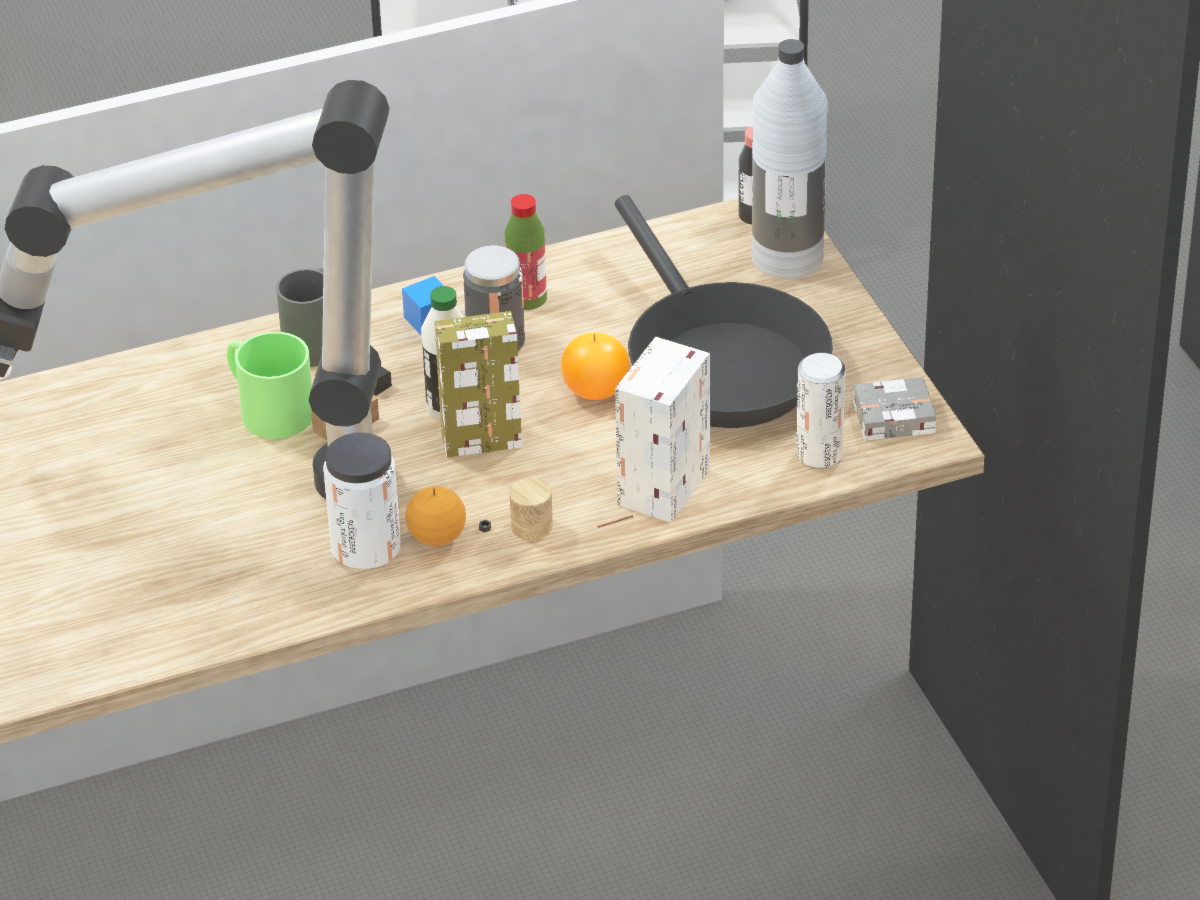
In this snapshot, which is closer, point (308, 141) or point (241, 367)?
point (308, 141)

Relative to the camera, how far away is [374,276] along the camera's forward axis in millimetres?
4729

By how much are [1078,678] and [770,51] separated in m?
2.08

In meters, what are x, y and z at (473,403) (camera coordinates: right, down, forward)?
(-0.144, -0.053, 4.125)

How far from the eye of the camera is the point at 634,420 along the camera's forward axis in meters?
4.00

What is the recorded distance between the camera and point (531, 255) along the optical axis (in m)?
4.32

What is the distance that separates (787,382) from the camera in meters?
4.25

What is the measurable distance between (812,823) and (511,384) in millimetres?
1138

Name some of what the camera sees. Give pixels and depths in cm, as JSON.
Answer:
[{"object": "box", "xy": [894, 409], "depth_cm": 417.8}, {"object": "can", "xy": [820, 410], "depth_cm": 408.1}]

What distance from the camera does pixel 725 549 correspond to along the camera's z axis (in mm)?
5432

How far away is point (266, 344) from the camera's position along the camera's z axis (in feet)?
13.82

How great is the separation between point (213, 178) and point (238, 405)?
1.538 ft

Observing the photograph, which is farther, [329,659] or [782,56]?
[329,659]

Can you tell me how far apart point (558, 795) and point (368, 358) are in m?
1.21

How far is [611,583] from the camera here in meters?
5.24

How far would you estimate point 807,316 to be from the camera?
4.29 meters

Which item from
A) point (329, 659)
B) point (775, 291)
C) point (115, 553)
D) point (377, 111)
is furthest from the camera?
point (329, 659)

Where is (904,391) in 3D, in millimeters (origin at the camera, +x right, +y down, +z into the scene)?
(353, -68, 4202)
